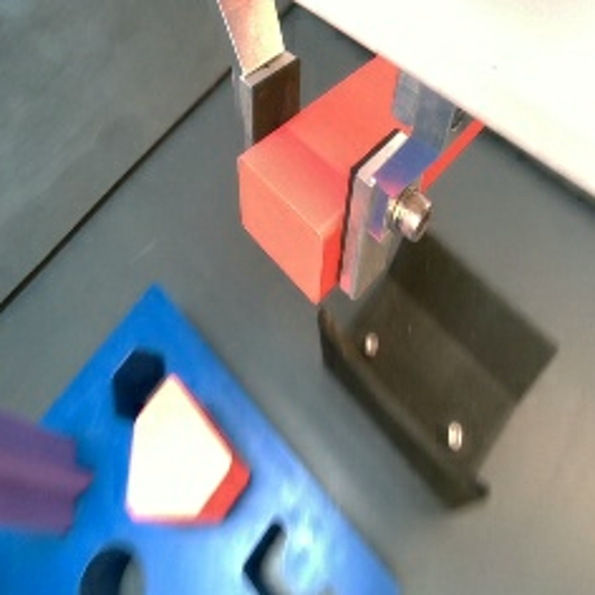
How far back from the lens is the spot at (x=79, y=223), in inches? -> 15.4 in
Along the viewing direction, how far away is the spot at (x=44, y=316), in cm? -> 35.9 cm
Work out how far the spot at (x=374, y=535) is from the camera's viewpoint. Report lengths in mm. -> 270 mm
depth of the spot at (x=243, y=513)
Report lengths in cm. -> 23.7 cm
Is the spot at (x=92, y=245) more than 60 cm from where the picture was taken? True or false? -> false
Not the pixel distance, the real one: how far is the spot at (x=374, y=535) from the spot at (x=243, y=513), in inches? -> 3.7 in
